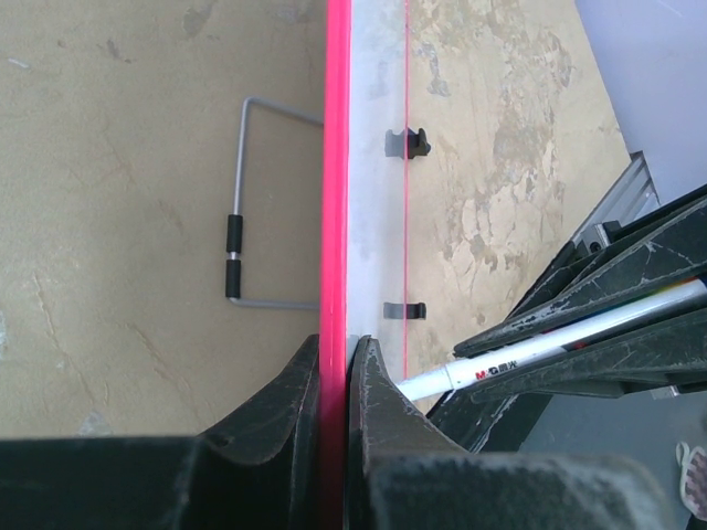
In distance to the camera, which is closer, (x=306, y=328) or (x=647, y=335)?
(x=647, y=335)

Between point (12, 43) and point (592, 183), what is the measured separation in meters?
0.672

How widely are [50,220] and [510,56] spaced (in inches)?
20.89

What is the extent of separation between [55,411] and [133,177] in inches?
5.91

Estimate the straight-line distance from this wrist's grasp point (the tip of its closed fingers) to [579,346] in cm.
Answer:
8.2

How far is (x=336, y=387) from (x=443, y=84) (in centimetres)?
45.9

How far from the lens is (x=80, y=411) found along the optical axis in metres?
0.284

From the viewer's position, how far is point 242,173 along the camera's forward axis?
1.175 ft

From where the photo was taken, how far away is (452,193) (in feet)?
1.624

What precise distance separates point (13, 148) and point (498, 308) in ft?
1.474

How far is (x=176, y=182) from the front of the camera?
1.081ft

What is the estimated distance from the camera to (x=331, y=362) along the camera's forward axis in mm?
113

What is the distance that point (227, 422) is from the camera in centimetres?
8.6

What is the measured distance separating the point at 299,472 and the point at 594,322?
11.9cm

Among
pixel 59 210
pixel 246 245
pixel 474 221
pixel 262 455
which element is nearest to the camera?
pixel 262 455

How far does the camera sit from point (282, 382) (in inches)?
4.21

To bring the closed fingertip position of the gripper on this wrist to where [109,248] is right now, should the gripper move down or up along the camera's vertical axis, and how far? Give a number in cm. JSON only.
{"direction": "up", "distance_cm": 3.6}

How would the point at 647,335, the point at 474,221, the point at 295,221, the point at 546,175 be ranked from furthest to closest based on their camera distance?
the point at 546,175
the point at 474,221
the point at 295,221
the point at 647,335

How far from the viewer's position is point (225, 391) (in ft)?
1.101

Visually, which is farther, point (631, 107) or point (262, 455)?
point (631, 107)

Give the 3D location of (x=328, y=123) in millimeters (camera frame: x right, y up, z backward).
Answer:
(-6, 36, -120)

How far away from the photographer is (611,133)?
723 millimetres

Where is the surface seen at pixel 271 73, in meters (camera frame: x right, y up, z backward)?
(-0.066, 0.153, -0.381)

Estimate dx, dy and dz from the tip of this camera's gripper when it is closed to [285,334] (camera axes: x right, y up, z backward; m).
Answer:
(-0.048, -0.028, -0.219)

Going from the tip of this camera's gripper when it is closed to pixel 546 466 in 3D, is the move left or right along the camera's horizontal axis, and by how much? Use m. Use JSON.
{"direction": "right", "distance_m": 0.019}

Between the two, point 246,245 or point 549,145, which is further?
point 549,145

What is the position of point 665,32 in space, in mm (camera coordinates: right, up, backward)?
(433, 323, -642)
